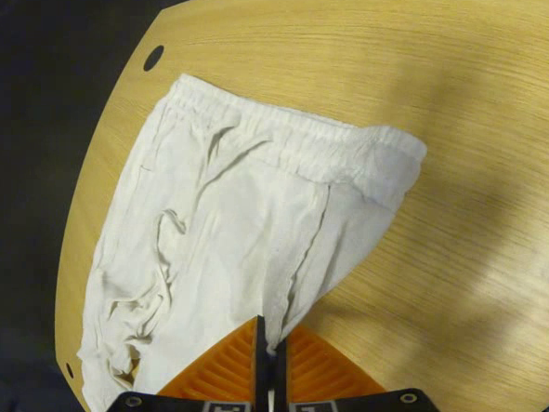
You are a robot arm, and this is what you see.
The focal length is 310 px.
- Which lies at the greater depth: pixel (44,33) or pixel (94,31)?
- pixel (94,31)
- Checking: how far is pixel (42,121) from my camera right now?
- 42.5 centimetres
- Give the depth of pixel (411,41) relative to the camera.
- 17.5 centimetres
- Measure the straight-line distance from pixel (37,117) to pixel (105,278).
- 37.8 centimetres
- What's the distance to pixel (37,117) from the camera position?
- 41.1 centimetres
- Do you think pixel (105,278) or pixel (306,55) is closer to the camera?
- pixel (306,55)
